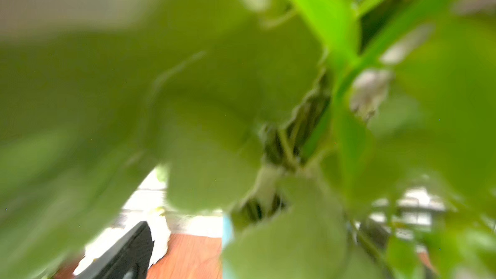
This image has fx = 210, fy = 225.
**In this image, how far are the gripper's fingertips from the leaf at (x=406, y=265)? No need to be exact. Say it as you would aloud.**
two inches

